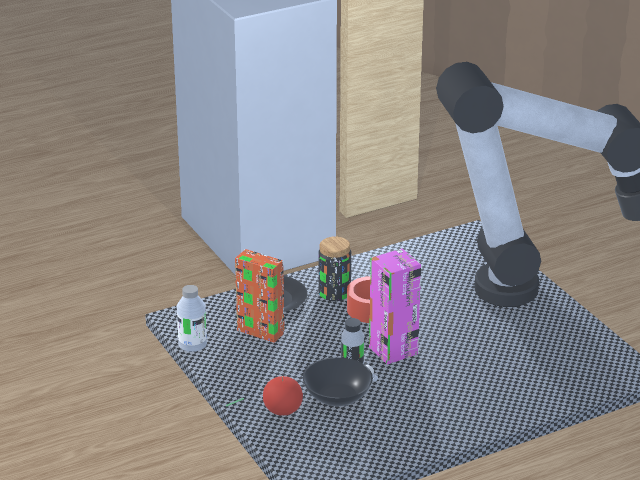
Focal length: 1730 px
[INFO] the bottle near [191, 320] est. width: 0.2 ft
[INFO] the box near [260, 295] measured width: 0.3 ft
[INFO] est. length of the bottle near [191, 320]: 0.4 ft
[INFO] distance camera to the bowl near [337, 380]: 10.9 ft
